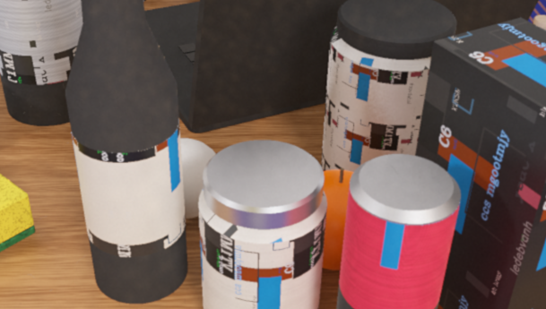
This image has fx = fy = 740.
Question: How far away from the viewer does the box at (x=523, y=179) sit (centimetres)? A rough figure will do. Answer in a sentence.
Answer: The camera's distance to the box at (x=523, y=179) comes out to 35 centimeters.

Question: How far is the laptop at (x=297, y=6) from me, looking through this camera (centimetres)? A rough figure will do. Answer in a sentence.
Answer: The laptop at (x=297, y=6) appears at a camera distance of 55 centimeters.

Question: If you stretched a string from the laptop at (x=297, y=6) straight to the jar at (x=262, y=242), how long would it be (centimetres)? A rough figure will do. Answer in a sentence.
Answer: The segment joining the laptop at (x=297, y=6) and the jar at (x=262, y=242) has a length of 23 centimeters.

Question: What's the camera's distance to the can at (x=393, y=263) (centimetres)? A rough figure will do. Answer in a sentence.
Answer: Seen from the camera, the can at (x=393, y=263) lies at a depth of 35 centimeters.

